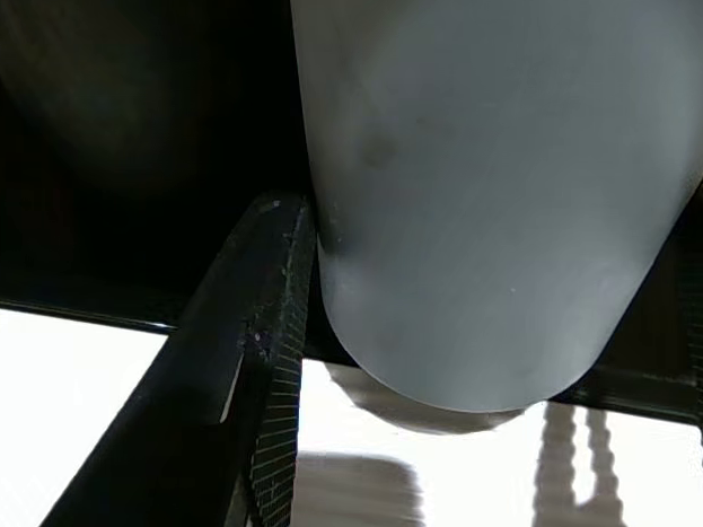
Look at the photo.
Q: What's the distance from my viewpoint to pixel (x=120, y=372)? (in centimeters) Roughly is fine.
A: 17
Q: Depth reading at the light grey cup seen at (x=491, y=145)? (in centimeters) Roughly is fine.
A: 9
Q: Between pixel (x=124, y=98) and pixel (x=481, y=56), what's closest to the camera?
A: pixel (x=481, y=56)
